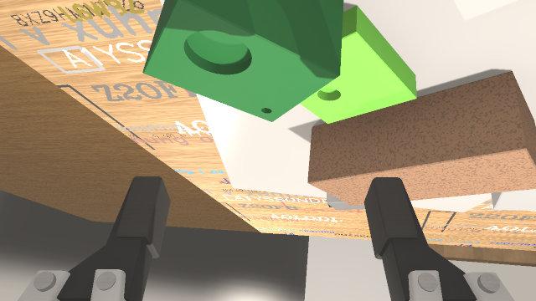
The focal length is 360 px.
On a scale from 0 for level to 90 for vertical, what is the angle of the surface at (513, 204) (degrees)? 0
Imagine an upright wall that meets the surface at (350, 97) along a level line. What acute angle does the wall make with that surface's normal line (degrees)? 0
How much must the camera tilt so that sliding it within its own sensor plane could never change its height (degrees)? 67
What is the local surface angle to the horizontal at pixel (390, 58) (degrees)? 90
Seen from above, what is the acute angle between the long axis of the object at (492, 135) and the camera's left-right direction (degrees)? 42
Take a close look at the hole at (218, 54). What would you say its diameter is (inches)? 1
